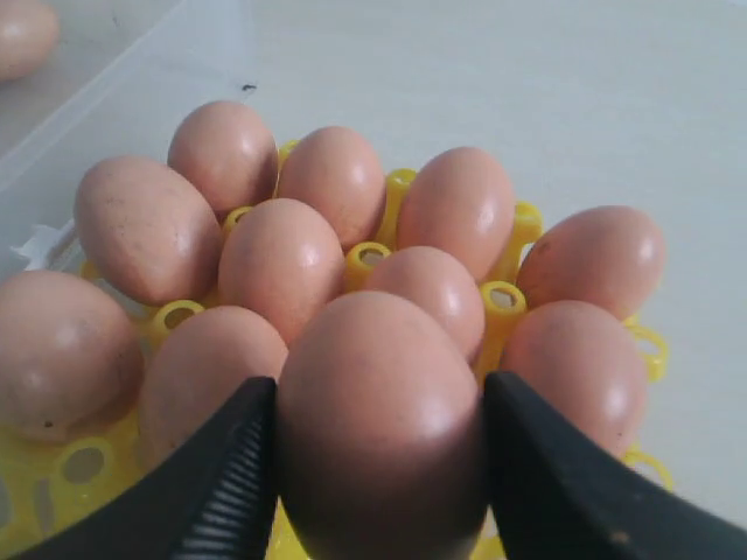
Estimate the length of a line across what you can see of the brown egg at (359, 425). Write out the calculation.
Real size: about 3.6 cm
Edges: (277, 425), (480, 425)
Size in the image = 480 - 277 = 203 px
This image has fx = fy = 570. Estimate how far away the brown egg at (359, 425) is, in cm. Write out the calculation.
Depth = focal length * real size / size in the image = 570 * 3.6 / 203 = 10.1 cm
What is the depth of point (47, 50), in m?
0.297
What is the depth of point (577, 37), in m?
0.404
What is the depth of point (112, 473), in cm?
15.1
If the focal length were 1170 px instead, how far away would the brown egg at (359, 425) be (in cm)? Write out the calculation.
Depth = focal length * real size / size in the image = 1170 * 3.6 / 203 = 20.7 cm
